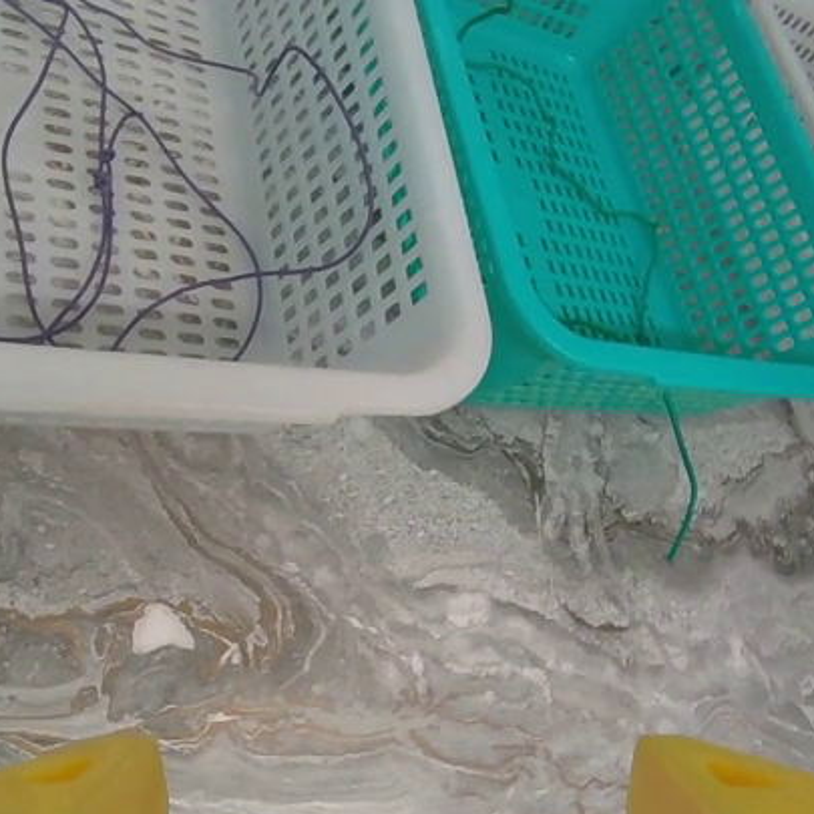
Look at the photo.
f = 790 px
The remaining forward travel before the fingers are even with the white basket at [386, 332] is 209mm.
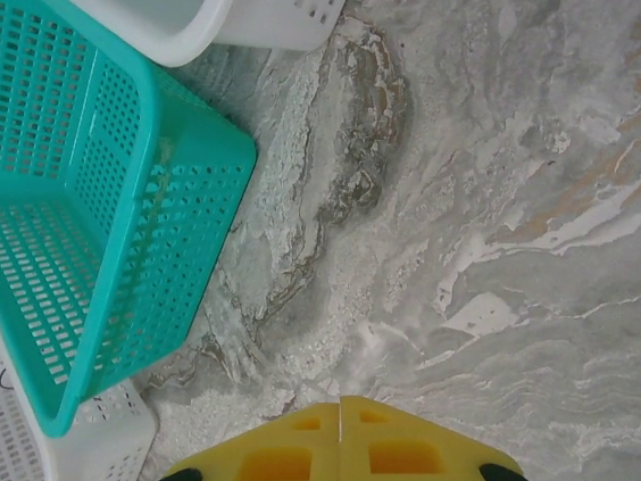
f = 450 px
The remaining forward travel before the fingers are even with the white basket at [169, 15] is 185mm.
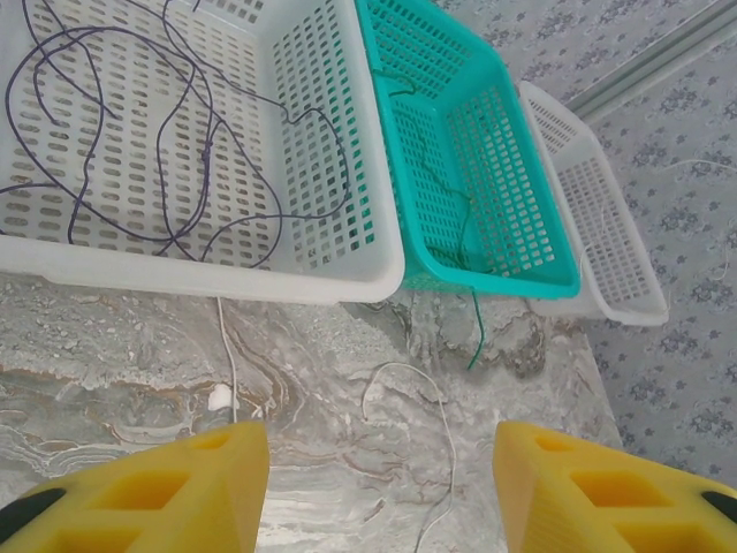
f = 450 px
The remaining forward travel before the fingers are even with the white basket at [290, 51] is 408mm.
